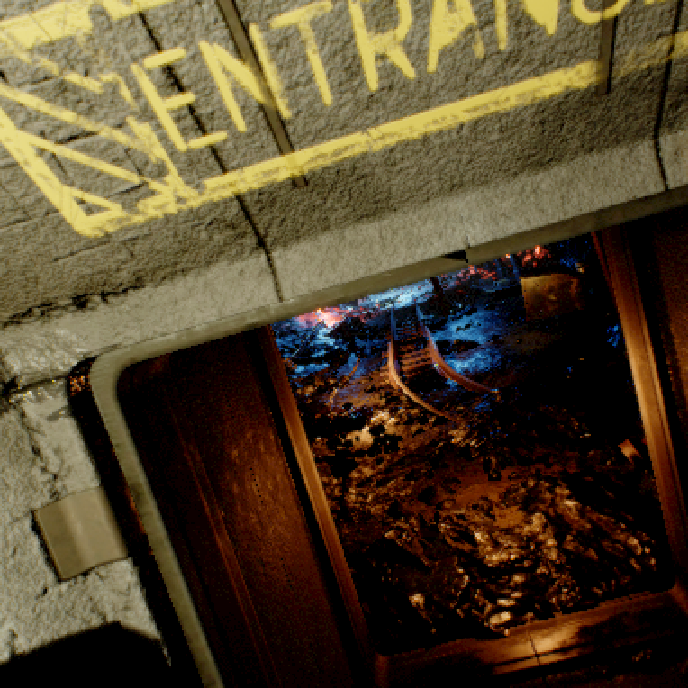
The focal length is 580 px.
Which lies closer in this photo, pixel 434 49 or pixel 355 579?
pixel 434 49

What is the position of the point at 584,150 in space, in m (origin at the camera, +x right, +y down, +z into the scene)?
(0.50, -0.40, 1.17)

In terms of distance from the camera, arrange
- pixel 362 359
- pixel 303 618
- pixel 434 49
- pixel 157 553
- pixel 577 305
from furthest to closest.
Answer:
pixel 362 359
pixel 577 305
pixel 303 618
pixel 157 553
pixel 434 49

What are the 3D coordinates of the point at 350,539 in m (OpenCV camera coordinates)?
(0.07, 1.72, 5.05)

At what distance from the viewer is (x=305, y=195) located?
117 centimetres

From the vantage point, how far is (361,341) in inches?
648

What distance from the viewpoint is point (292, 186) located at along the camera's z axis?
115 centimetres

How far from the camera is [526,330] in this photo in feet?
36.8

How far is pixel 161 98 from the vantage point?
3.25 feet

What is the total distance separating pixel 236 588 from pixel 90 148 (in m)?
1.40

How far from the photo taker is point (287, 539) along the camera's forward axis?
105 inches

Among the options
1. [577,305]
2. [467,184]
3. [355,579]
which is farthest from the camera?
[577,305]

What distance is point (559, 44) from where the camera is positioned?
100cm

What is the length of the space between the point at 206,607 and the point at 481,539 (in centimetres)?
318

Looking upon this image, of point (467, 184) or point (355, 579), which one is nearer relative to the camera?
point (467, 184)

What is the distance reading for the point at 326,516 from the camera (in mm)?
3295

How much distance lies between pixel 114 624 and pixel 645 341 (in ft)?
8.48

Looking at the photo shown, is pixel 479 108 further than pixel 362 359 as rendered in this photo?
No

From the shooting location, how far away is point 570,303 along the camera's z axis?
11576 millimetres

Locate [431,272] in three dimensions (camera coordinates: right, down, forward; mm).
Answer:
(211, -168, 1363)

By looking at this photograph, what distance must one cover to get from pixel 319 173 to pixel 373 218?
0.16 m

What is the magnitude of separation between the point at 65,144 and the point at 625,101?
104 centimetres

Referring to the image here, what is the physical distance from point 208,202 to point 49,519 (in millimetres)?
846
